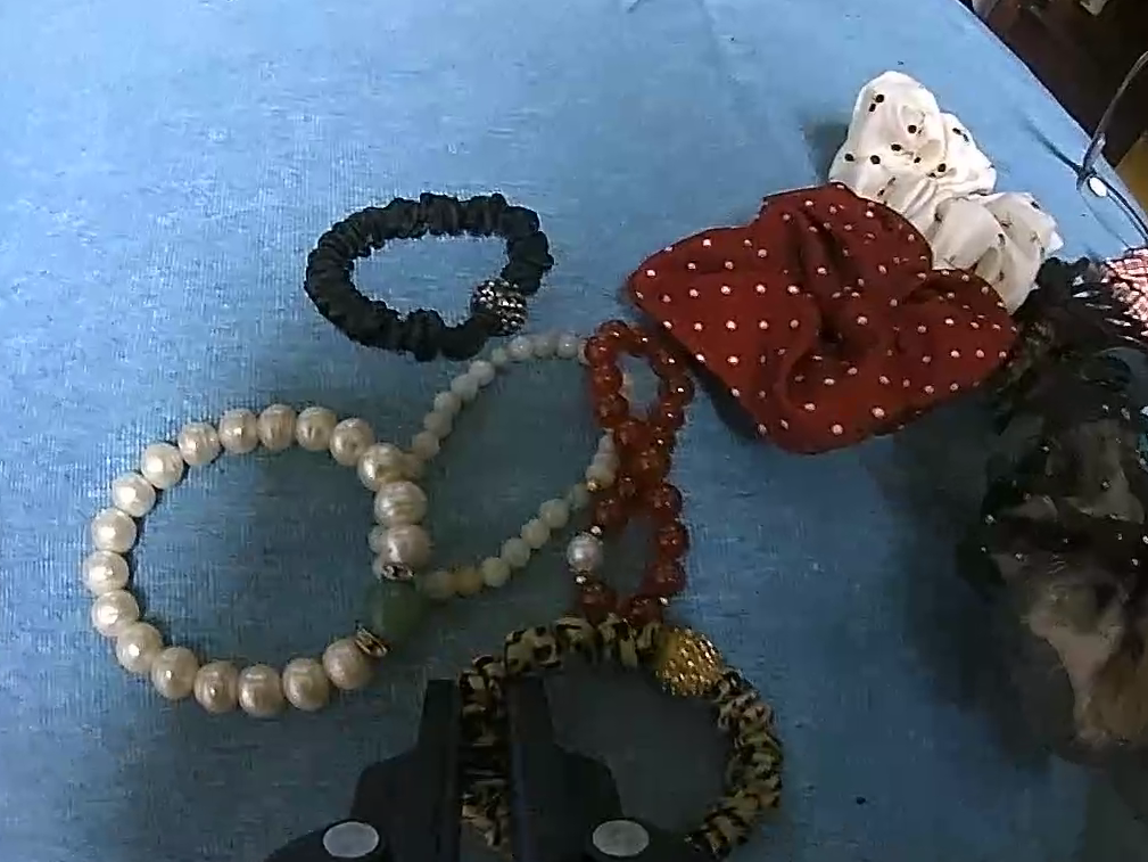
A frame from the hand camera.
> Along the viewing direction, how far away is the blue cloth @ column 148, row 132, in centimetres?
Roughly 18.2 cm.
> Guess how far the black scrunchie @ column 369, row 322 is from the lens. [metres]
0.155 m from the camera.
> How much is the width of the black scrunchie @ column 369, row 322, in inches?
It's about 2.3 in across.
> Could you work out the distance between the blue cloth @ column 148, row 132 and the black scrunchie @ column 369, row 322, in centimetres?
They're about 11.8 cm apart.
